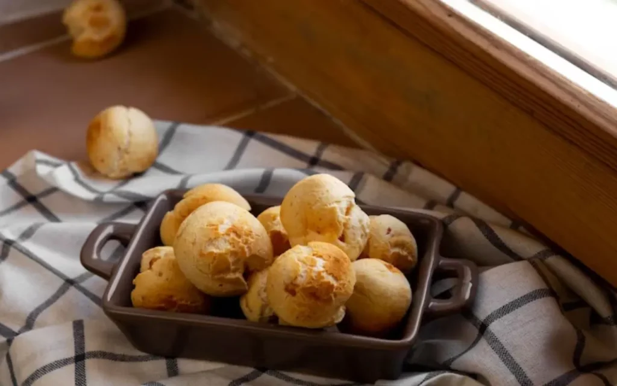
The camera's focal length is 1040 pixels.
the cheese bread ball @ (222, 248) range from camera = 486 millimeters
the spot at (559, 126) range from camera = 506 millimeters
the spot at (106, 155) distance from lens = 636 millimeters
